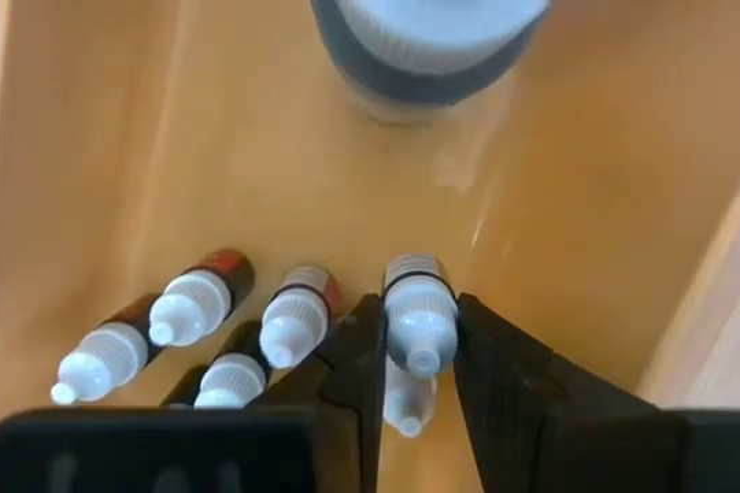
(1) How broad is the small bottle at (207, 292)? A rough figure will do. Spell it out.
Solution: Two centimetres.
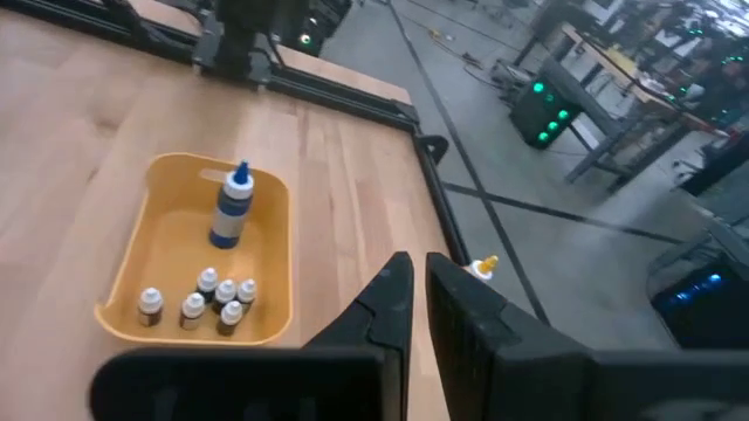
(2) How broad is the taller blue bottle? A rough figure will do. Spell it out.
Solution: Three centimetres.
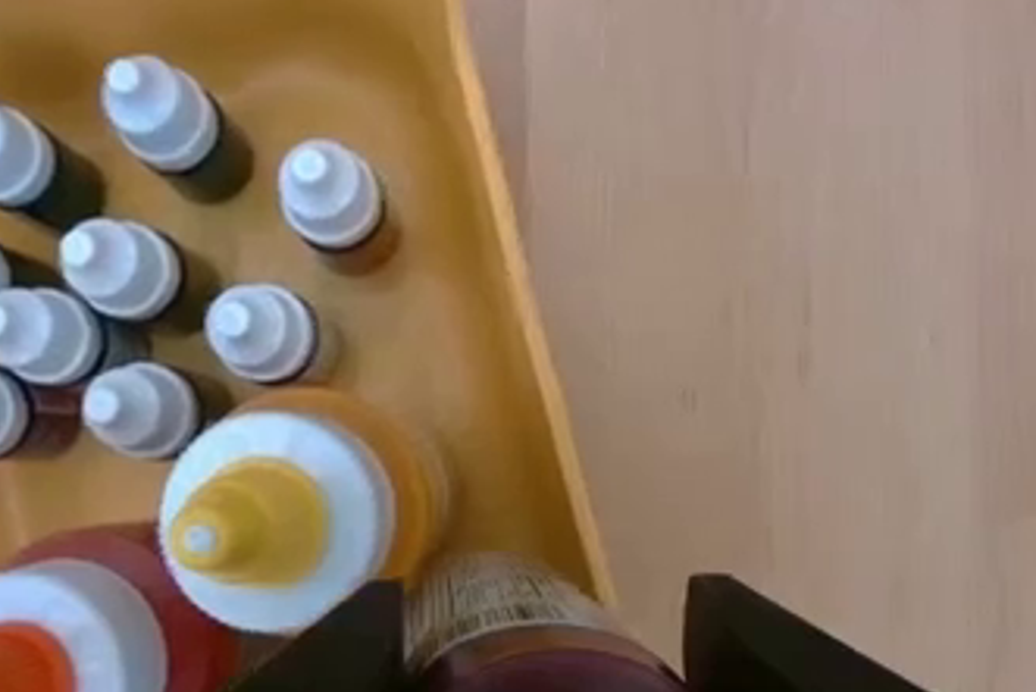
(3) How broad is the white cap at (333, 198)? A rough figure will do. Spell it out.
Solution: Two centimetres.
